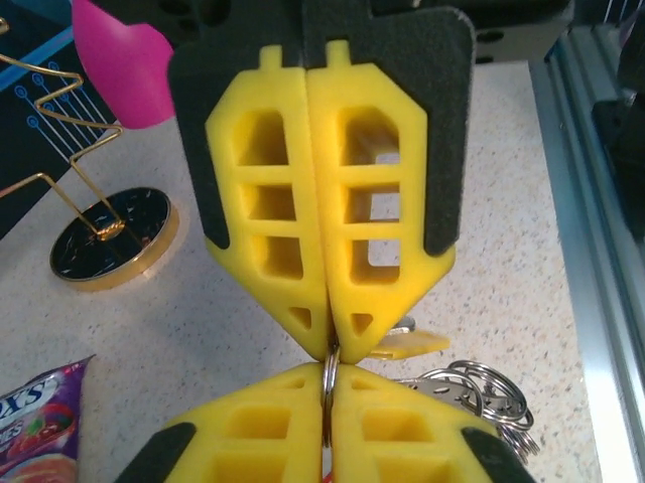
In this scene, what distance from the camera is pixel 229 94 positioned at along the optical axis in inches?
2.74

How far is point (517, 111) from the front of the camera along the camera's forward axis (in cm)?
48.1

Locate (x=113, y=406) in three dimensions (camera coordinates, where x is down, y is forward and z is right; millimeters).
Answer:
(145, 340, -183)

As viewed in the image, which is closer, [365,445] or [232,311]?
[365,445]

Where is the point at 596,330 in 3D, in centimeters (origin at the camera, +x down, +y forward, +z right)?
(6.8, 29.4, 20.8)

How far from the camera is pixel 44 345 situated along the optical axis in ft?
1.322

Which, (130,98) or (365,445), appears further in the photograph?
(130,98)

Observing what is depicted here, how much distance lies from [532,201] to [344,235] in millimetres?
370

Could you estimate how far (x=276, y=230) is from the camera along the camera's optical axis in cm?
7.9

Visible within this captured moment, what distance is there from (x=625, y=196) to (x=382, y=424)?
1.312ft

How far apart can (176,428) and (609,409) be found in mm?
300

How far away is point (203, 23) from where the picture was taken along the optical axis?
70mm

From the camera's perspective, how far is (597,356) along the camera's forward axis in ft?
0.925

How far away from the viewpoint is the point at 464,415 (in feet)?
0.223

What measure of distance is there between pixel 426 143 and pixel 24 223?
0.675m

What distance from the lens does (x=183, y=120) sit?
0.074 meters

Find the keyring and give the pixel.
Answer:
(328, 368)

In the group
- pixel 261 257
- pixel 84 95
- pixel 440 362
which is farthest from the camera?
pixel 84 95
